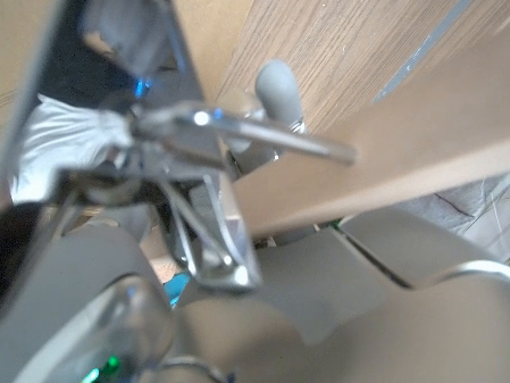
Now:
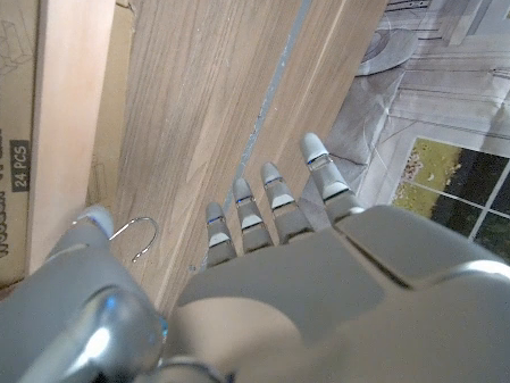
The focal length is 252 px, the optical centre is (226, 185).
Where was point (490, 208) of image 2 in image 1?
out of view
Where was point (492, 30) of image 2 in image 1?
out of view
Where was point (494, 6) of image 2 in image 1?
out of view
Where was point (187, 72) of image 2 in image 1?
[297, 49]
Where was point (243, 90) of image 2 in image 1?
[350, 85]
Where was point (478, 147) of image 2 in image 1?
out of view
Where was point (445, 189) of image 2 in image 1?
out of view
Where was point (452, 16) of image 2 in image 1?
out of view
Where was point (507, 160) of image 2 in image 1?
out of view
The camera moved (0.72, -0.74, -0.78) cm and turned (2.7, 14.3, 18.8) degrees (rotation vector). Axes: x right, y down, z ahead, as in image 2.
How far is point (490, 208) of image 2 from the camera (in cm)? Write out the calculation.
Match in image 1: out of view, so can't triangulate
Estimated depth ~ 39.2 cm
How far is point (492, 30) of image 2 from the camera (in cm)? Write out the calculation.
Match in image 1: out of view, so can't triangulate
Estimated depth ~ 41.6 cm
